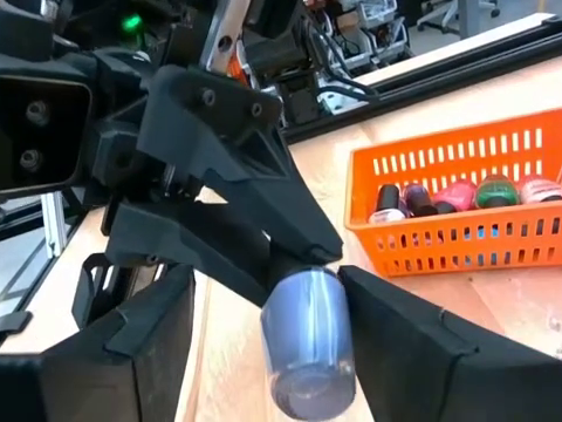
### What distance lies between the basket at (536, 235) and the tips of the gripper? Use centimetres.
approximately 19.7 centimeters

